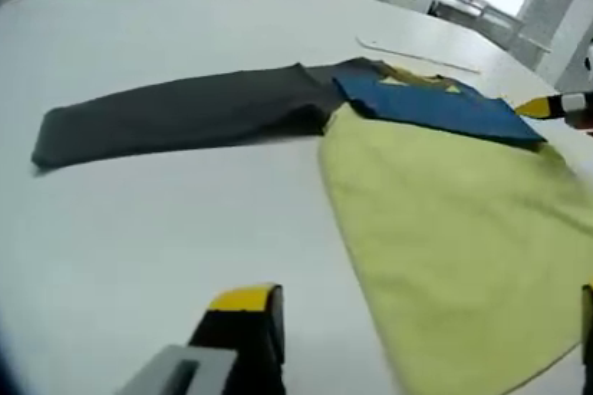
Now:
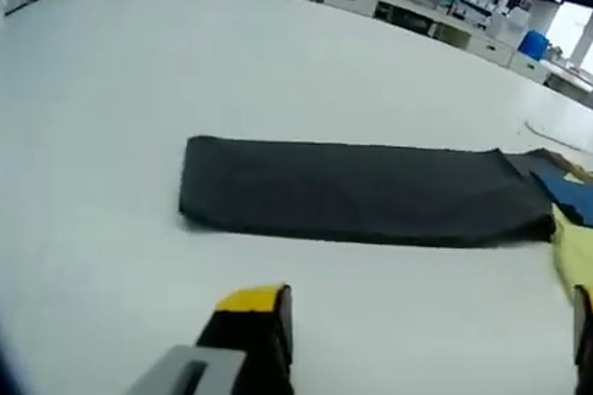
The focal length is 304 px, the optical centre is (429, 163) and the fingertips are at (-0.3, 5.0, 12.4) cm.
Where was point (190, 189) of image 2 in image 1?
[42, 146]
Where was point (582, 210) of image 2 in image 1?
[378, 104]
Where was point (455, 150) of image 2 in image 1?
[254, 70]
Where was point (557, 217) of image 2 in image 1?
[341, 111]
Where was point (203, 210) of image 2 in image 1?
[49, 159]
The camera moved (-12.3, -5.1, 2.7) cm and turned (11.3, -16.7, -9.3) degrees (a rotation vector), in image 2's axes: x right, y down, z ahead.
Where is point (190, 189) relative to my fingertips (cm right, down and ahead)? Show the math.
Same point in image 1: (42, 146)
Lens distortion: too large to triangulate
Depth ≈ 14.0 cm
Right of the camera ≈ -14.3 cm
Down from the camera ≈ 1.5 cm
From the fingertips = (right, down, depth) − fingertips = (-14.3, 1.5, 14.0) − (-0.3, 5.0, 12.4) = (-14.0, -3.5, 1.6) cm
Would closing now pinch that exact spot? no
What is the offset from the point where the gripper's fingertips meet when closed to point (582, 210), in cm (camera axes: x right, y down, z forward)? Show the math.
Same point in image 1: (378, 104)
Lens distortion: too large to triangulate
Depth ≈ 32.1 cm
Right of the camera ≈ 17.9 cm
Down from the camera ≈ 5.5 cm
From the fingertips = (right, down, depth) − fingertips = (17.9, 5.5, 32.1) − (-0.3, 5.0, 12.4) = (18.2, 0.5, 19.7) cm
Would closing now pinch that exact spot? no
